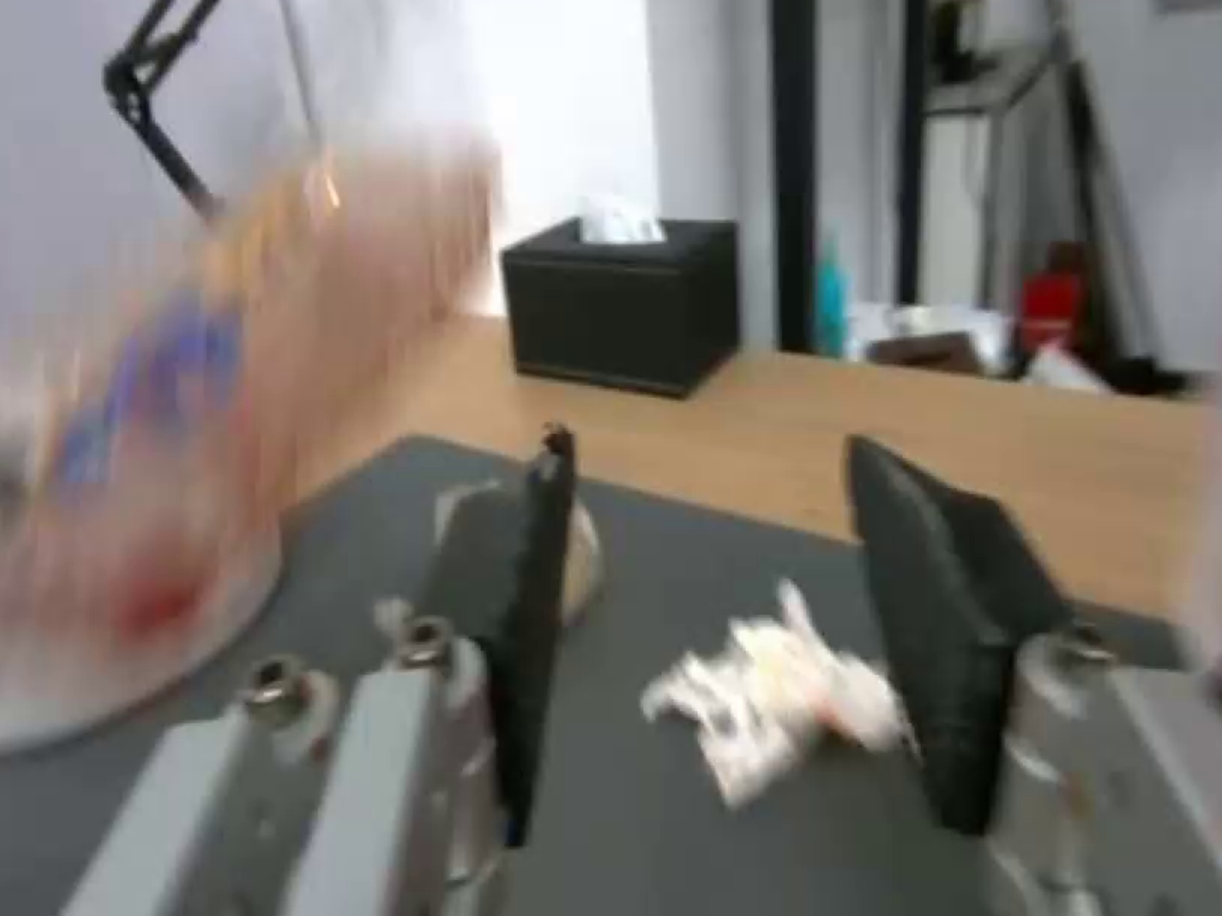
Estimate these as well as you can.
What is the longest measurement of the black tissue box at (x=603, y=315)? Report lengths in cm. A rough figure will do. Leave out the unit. 23
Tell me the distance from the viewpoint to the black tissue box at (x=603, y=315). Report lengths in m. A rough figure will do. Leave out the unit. 0.67
